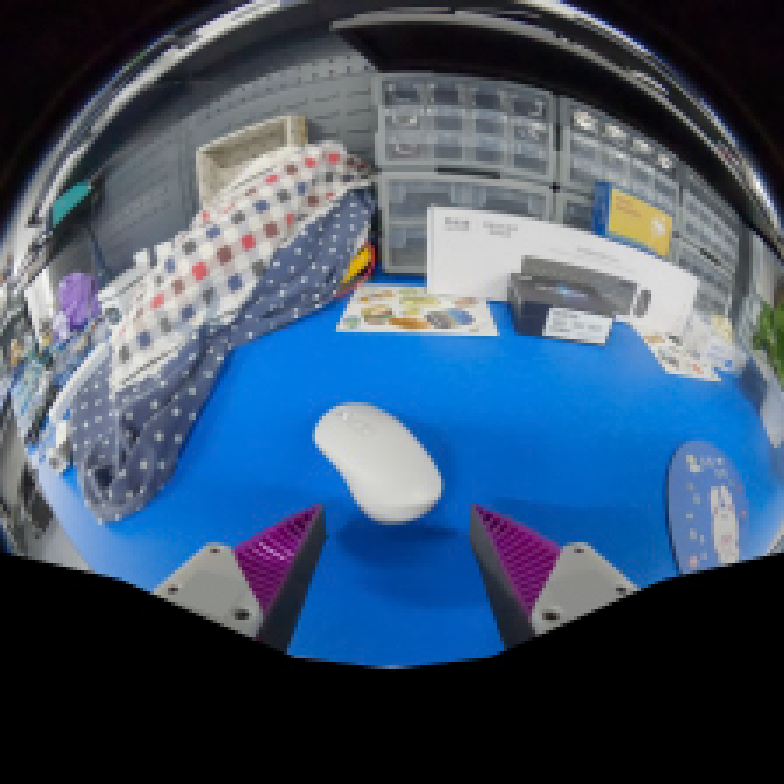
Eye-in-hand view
the mouse at pixel (386, 470) physical width (centimetres)	6
the mouse at pixel (386, 470)/the patterned cloth at pixel (215, 267) farther from lens	patterned cloth
distance the mouse at pixel (386, 470) to the patterned cloth at pixel (215, 267) (centimetres)	31
